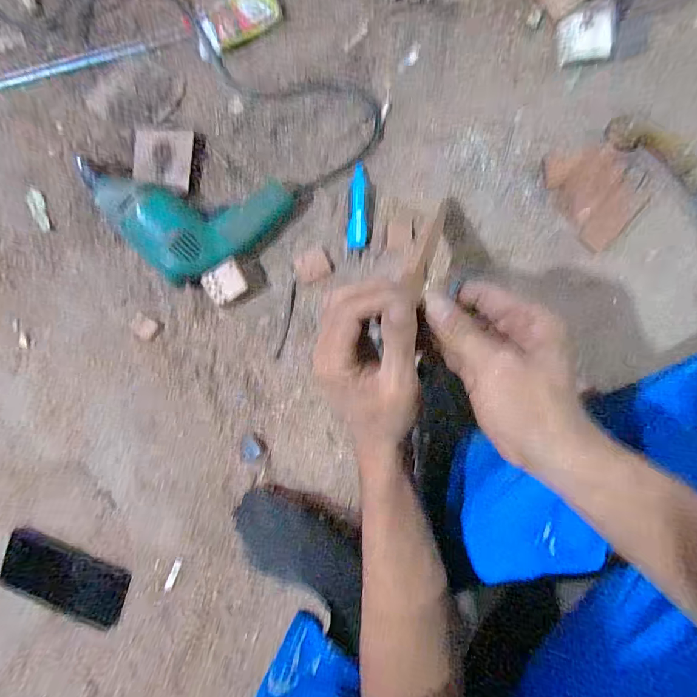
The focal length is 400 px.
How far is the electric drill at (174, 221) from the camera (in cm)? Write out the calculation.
Opposite edges: (80, 174), (299, 202)
Actual size: about 26.7 cm
Apparent size = sqrt((299 - 80)^2 + (202 - 174)^2) = 221 px
Depth = focal length * actual size / apparent size = 400 * 26.7 / 221 = 48.3 cm
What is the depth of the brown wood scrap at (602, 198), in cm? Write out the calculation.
Opposite edges: (546, 156), (610, 245)
Actual size: about 12.4 cm
Apparent size = sqrt((610 - 546)^2 + (245 - 156)^2) = 110 px
Depth = focal length * actual size / apparent size = 400 * 12.4 / 110 = 45.1 cm
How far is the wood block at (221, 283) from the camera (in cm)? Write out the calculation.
Opposite edges: (206, 295), (243, 272)
Actual size: about 5.2 cm
Apparent size = sqrt((243 - 206)^2 + (295 - 272)^2) = 44 px
Depth = focal length * actual size / apparent size = 400 * 5.2 / 44 = 47.3 cm
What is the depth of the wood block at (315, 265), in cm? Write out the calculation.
Opposite edges: (294, 274), (330, 258)
Actual size: about 4.7 cm
Apparent size = sqrt((330 - 294)^2 + (274 - 258)^2) = 39 px
Depth = focal length * actual size / apparent size = 400 * 4.7 / 39 = 48.2 cm
